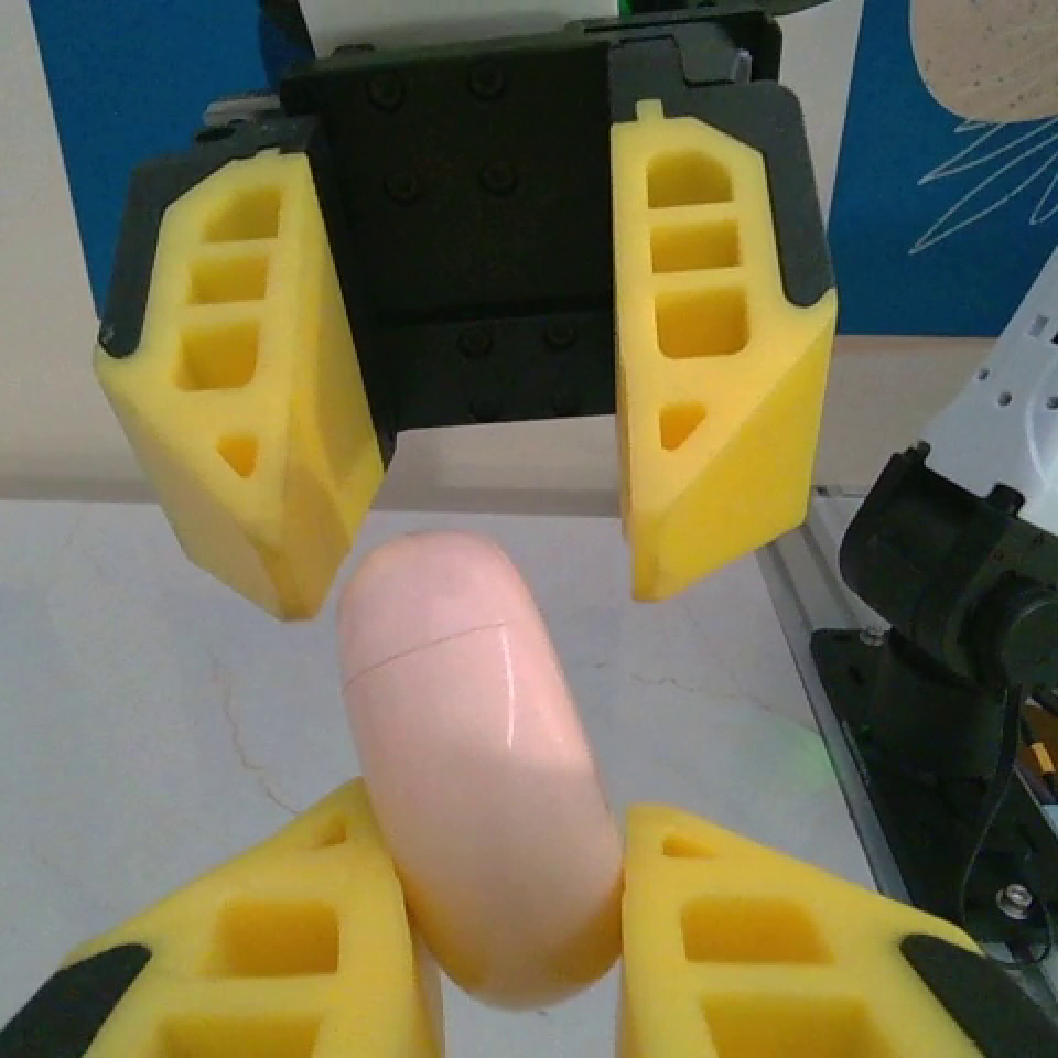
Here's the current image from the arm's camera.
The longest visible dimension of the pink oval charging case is 4.3 cm.
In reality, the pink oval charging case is 1.9 cm wide.
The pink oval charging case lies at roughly 6.9 cm from the camera.
